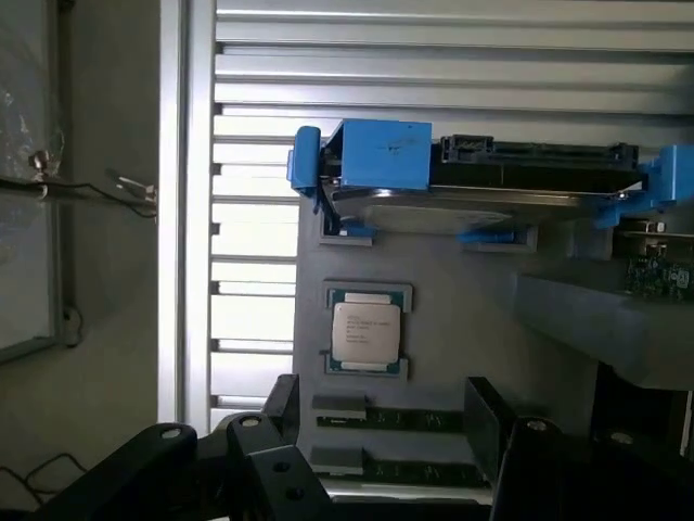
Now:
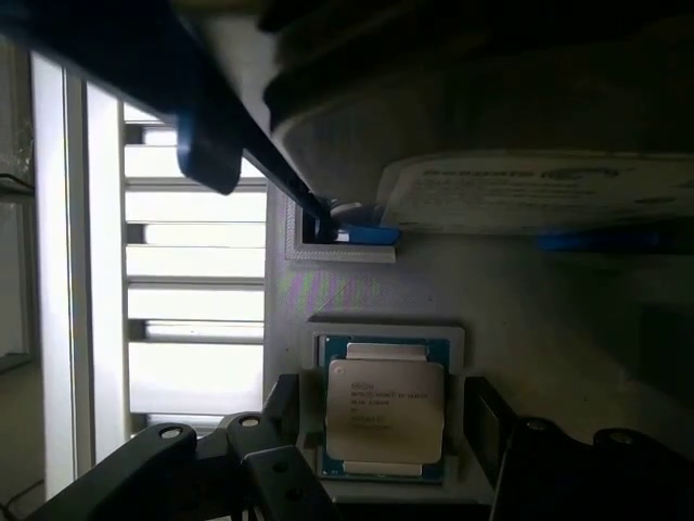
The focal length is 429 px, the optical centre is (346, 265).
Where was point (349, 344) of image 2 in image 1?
[346, 294]
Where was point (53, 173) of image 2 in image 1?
[169, 191]
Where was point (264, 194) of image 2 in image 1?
[297, 207]
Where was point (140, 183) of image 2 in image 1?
[221, 198]
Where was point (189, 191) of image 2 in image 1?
[252, 204]
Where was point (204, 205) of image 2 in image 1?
[261, 212]
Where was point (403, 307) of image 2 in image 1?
[378, 274]
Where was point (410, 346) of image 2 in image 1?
[381, 295]
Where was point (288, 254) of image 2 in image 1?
[313, 242]
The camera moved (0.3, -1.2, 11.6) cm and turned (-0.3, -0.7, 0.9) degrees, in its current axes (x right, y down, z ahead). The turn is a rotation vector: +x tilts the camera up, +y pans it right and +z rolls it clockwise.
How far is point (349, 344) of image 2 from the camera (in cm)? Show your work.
Match in image 1: (346, 294)
Lens distortion: small
With the camera's turn undone = (346, 294) rotated by (0.3, 0.7, -0.9) degrees = (352, 292)
Shift in y = 292 - 344 = -52 px
Pixels from centre = 292 - 265 = 27 px
Depth = (focal length · move down - pixels from centre · move ahead) / shift = (429 · (-1.2) - 27 · 11.6) / (-52) = (-514.8 - 313.2) / (-52) = -828 / (-52) = 15.9 cm
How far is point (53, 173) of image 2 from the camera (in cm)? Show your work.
Match in image 1: (169, 191)
Lens distortion: small
With the camera's turn undone = (169, 191) rotated by (0.3, 0.7, -0.9) degrees = (174, 192)
Shift in x = 174 - 53 = 121 px
Pixels from centre = 174 - 346 = -172 px
Depth = (focal length · move right - pixels from centre · move ahead) / shift = (429 · 0.3 - (-172) · 11.6) / 121 = (128.7 - (-1995.2)) / 121 = 2123.9 / 121 = 17.6 cm
